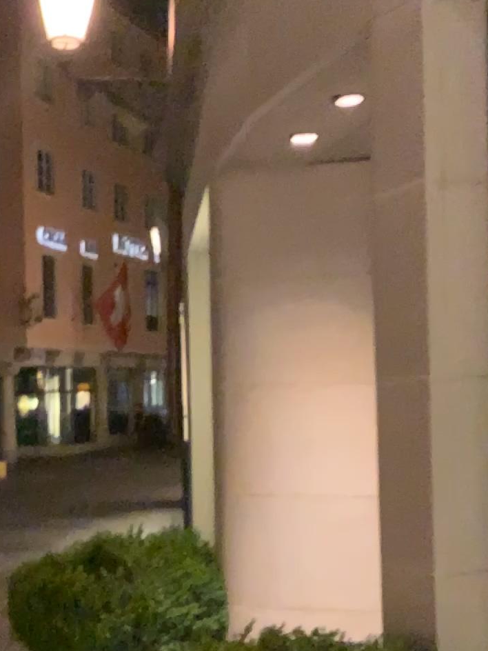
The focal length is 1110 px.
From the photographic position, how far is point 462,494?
8.76 feet

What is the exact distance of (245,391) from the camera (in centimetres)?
460

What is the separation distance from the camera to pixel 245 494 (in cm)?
458

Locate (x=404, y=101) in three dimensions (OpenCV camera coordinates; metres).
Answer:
(0.39, -0.54, 2.73)

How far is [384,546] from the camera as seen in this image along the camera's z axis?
2.61 m

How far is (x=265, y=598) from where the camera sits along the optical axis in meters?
4.53

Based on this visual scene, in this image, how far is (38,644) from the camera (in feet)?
14.8

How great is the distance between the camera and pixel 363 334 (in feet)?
15.0

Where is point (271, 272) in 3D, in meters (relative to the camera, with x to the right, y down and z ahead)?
(0.11, -0.22, 4.61)

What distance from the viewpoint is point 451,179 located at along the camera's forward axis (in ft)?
8.92

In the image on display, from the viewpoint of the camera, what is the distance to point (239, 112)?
386 centimetres
